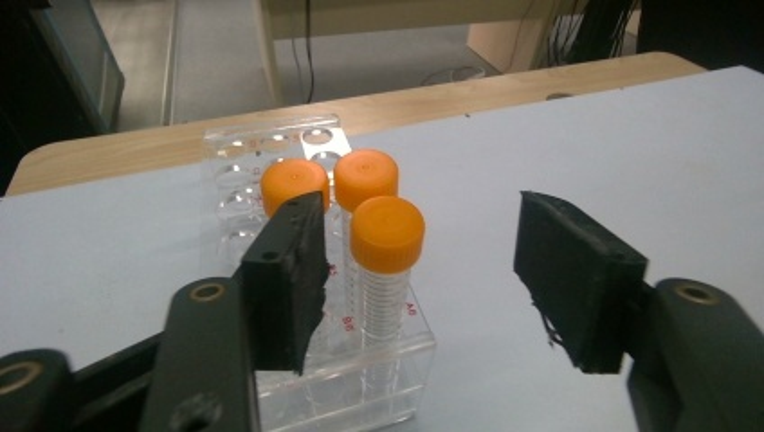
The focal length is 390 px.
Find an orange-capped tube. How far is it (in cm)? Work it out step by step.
Pixel: (296, 177)
Edges: (261, 189), (327, 183)
Span in pixels = √((327 − 261)² + (189 − 183)²) = 66 px
Real span ≈ 2.0 cm
Depth = focal length × real span ÷ span in pixels = 390 × 2.0 ÷ 66 = 11.8 cm
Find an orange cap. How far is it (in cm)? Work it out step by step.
Pixel: (388, 220)
Edges: (387, 197), (387, 272)
Span in pixels = 272 − 197 = 75 px
Real span ≈ 2.1 cm
Depth = focal length × real span ÷ span in pixels = 390 × 2.1 ÷ 75 = 10.9 cm
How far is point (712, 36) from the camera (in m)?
1.053
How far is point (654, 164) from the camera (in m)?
0.334
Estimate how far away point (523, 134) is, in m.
0.361
